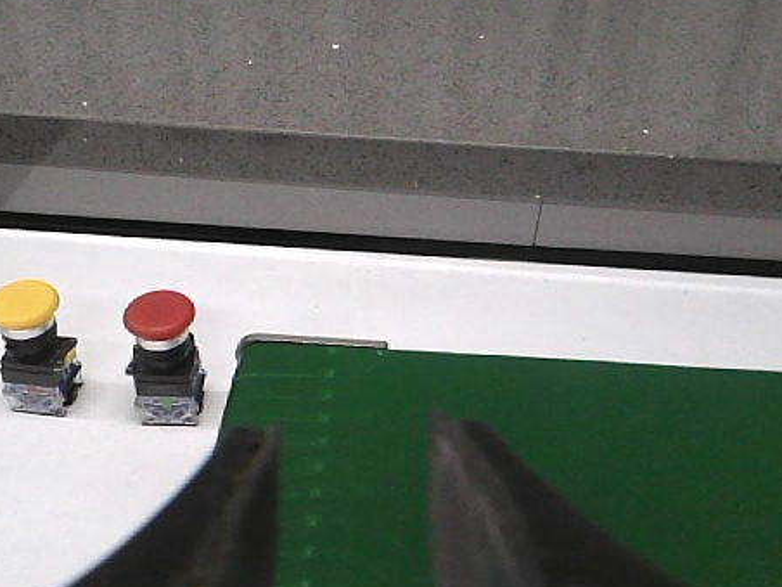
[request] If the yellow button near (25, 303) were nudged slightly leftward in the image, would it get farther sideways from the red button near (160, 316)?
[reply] yes
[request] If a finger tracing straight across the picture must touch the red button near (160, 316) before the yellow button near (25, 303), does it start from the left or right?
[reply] right
